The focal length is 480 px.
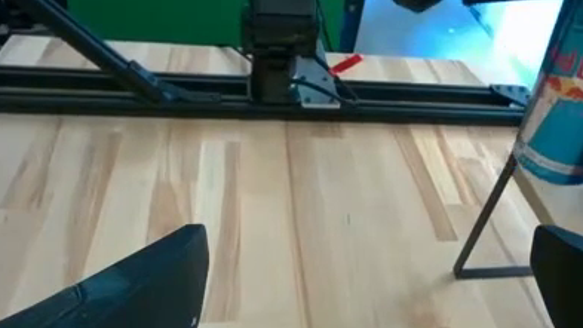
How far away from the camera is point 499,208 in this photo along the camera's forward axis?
20.74 inches

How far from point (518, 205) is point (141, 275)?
53.6cm

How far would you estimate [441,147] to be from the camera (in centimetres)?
60.7

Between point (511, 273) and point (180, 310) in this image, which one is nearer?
point (180, 310)

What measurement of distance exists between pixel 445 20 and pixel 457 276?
2.987m

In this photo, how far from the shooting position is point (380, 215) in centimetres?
50.4

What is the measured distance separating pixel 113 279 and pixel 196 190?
439 mm

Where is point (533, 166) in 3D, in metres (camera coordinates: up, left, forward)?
(-0.002, -0.146, 0.279)

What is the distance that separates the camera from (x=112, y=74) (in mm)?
570

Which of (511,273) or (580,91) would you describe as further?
(511,273)

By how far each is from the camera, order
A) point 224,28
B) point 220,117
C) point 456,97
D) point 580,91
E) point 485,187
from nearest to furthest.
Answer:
point 580,91
point 485,187
point 220,117
point 456,97
point 224,28

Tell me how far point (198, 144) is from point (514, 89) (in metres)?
0.459

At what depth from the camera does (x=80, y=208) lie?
18.94 inches

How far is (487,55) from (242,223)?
264.7 cm

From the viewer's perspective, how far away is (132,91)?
1.916 feet

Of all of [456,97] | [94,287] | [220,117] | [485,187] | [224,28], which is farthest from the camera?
[224,28]

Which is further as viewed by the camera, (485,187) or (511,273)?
(485,187)

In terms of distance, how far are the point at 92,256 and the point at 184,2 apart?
126.6cm

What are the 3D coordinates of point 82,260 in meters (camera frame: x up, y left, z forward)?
(-0.084, 0.180, 0.435)

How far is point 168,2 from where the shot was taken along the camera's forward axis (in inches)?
60.93

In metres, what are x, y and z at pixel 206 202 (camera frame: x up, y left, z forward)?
(-0.039, 0.084, 0.501)

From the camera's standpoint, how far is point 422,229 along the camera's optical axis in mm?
493

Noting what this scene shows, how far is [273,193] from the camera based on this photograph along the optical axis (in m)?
0.518
